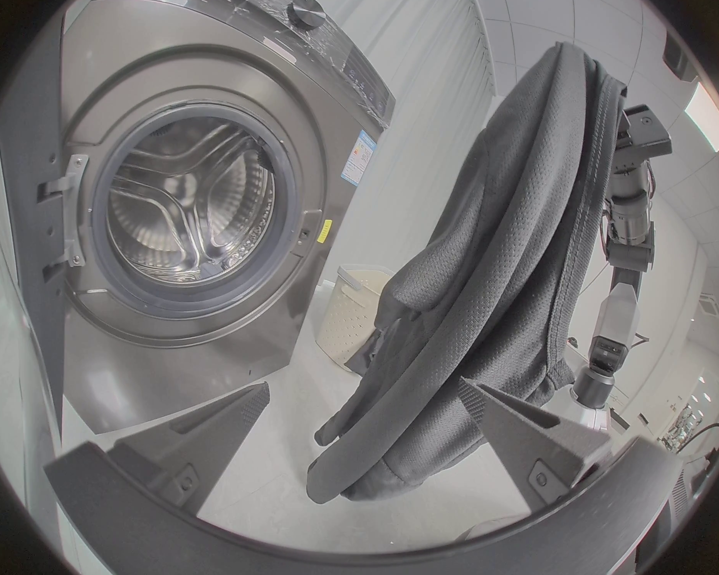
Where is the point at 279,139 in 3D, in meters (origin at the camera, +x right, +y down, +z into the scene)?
(-0.120, -0.221, 0.245)

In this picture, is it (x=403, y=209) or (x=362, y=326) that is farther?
(x=403, y=209)

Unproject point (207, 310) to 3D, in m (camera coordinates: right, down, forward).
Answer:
(-0.268, 0.042, 0.300)

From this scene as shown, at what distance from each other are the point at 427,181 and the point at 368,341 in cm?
165.0

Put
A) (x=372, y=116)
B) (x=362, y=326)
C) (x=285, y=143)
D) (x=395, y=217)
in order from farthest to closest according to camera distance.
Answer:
1. (x=395, y=217)
2. (x=362, y=326)
3. (x=372, y=116)
4. (x=285, y=143)

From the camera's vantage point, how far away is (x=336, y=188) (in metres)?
0.387

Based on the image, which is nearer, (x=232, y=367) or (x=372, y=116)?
(x=372, y=116)

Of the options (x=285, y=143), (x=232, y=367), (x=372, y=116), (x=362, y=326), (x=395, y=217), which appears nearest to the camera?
(x=285, y=143)

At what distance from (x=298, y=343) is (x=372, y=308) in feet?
1.161

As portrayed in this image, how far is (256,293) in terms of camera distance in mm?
382

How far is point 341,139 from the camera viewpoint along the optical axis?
321 mm

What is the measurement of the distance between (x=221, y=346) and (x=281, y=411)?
26.3 centimetres

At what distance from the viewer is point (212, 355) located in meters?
0.350

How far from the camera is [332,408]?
0.563 metres

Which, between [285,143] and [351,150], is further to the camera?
[351,150]

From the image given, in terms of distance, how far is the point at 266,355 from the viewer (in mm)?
499

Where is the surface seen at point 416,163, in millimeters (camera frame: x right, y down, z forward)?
(445, -972, 1380)

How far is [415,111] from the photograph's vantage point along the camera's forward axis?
1.043 m

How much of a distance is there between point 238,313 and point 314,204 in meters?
0.269

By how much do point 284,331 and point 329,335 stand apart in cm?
27.3

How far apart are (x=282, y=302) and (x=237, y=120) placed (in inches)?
14.39

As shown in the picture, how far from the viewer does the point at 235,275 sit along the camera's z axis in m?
0.370

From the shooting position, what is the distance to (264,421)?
43.4cm
